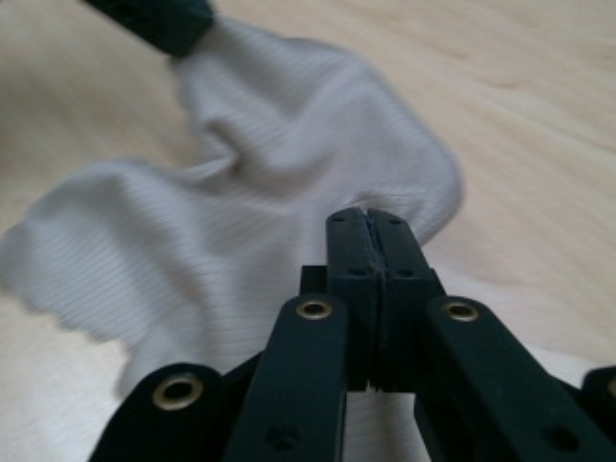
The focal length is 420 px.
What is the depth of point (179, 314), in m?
0.15
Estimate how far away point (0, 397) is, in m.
0.14
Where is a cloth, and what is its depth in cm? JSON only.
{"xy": [156, 253], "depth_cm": 15.4}
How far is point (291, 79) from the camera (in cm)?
17.5
